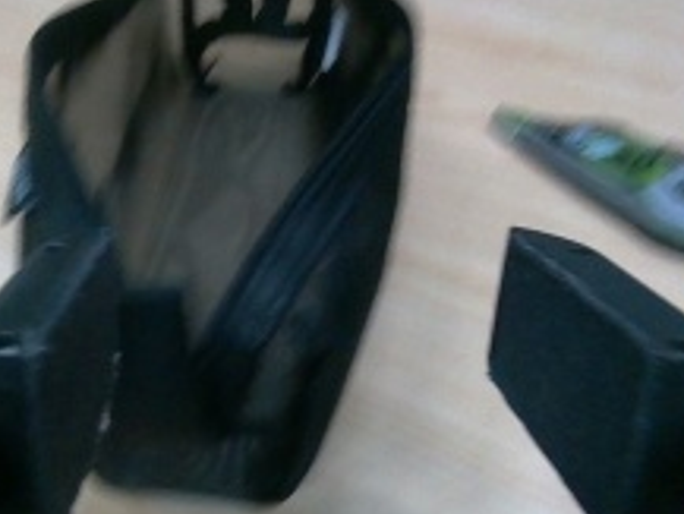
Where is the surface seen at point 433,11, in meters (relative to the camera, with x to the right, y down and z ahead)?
(0.048, -0.133, 0.380)

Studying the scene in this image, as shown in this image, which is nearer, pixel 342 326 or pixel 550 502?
pixel 342 326

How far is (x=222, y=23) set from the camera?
28.5 cm

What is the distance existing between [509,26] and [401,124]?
21.8cm

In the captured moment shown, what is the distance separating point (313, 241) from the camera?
0.154 m

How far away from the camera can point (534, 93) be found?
328 mm

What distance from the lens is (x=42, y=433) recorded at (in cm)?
6.6

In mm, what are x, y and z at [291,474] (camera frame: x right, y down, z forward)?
(-13, 53, 167)

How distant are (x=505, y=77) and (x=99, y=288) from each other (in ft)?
0.942

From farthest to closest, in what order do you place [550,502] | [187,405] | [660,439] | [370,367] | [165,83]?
[165,83] → [370,367] → [550,502] → [187,405] → [660,439]

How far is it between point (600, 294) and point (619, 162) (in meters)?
0.207

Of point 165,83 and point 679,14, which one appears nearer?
point 165,83

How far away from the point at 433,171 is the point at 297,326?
0.472 feet

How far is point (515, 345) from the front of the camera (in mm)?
100

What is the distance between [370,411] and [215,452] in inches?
2.50

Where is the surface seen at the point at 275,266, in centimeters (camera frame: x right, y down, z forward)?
(-1.5, 0.2, 14.8)

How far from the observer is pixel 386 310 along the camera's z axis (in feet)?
0.741

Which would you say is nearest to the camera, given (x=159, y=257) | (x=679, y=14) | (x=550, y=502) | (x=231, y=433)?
(x=231, y=433)

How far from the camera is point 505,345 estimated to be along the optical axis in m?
0.102

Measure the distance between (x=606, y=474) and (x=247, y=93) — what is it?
0.841ft

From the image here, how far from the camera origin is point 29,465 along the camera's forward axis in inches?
2.59

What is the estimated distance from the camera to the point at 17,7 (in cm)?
34.3

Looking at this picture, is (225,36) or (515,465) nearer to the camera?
(515,465)
